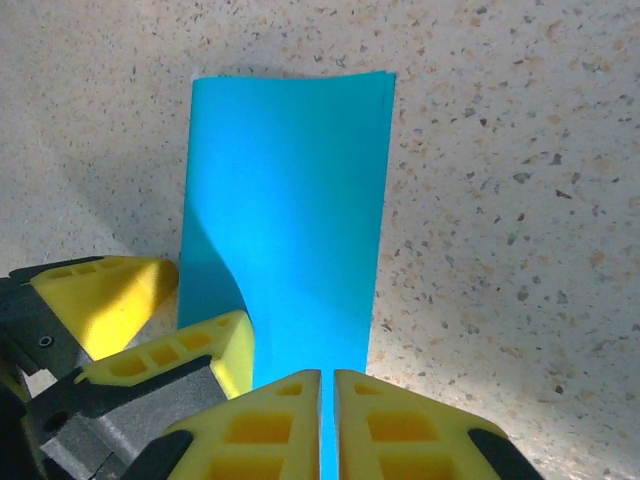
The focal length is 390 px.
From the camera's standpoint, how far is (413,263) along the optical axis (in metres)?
0.134

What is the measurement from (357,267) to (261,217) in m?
0.047

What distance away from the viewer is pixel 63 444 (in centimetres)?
10.3

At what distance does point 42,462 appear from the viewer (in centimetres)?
11.9

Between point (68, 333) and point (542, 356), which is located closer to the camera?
point (542, 356)

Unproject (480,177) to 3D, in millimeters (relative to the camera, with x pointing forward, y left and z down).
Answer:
(122, -50, -21)

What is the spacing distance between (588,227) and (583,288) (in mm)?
17

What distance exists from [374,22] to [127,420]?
15.5 cm

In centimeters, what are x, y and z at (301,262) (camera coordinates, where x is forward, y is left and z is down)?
(15.7, 0.8, 0.7)

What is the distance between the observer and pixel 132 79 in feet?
0.797

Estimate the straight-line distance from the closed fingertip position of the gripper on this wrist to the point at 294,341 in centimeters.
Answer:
6.7

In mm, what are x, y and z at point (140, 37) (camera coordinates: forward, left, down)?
(238, 111, -127)

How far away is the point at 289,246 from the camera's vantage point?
0.159 m

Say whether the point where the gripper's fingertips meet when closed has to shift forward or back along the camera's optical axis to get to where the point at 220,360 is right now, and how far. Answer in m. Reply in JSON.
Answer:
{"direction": "forward", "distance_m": 0.033}

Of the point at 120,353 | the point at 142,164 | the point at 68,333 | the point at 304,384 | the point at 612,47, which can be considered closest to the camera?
the point at 304,384

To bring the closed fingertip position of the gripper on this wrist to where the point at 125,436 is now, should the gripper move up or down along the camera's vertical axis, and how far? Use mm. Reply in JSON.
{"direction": "down", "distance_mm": 19}

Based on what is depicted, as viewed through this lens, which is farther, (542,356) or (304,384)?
(542,356)

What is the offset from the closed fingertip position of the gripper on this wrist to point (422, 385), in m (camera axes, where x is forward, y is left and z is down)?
(0.039, -0.033, 0.013)

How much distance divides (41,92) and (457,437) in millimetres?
405

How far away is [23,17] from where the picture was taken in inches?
13.90

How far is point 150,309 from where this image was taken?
206mm

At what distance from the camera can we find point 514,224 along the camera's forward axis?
11.6 centimetres

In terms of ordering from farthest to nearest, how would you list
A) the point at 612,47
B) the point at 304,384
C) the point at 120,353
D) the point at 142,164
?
1. the point at 142,164
2. the point at 120,353
3. the point at 612,47
4. the point at 304,384

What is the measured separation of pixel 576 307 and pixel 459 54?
0.085 meters

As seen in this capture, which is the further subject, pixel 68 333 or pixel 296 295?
pixel 68 333

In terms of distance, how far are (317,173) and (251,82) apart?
0.051m

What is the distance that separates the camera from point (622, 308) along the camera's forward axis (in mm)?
101
